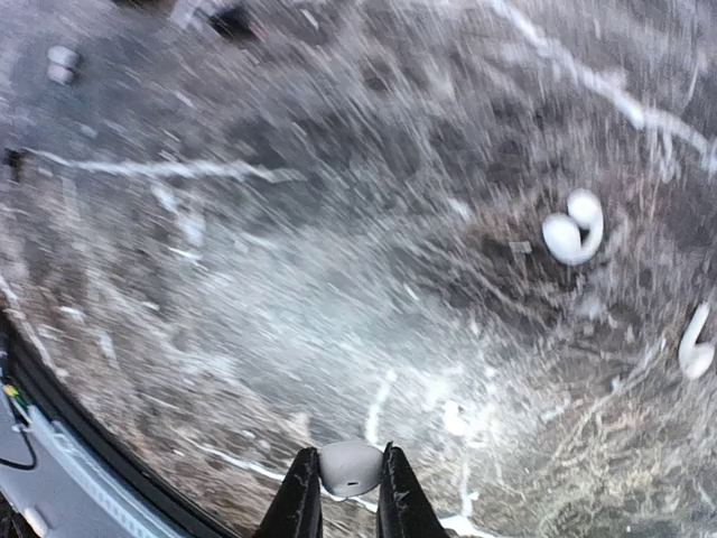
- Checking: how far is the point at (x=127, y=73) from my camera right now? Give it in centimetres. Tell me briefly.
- Depth: 19.6 cm.
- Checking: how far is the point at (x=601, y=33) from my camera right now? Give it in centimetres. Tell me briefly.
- Depth: 11.7 cm.
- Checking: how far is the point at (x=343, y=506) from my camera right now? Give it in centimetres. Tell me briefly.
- Depth: 18.8 cm.
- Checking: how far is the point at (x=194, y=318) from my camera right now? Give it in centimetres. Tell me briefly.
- Depth: 20.1 cm.
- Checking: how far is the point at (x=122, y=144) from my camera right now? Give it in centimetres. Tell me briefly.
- Depth: 20.3 cm.
